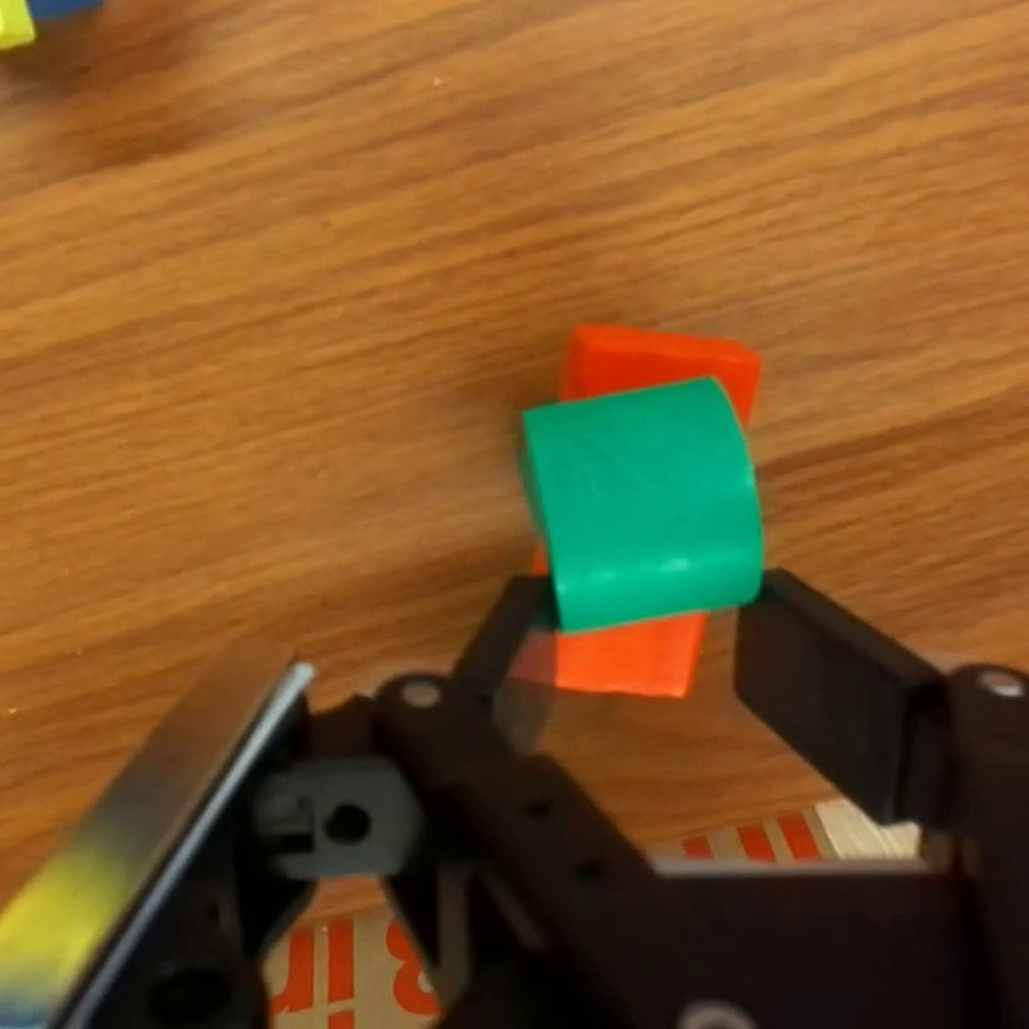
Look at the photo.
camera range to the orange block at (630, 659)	7 inches
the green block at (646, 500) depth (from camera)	6 inches
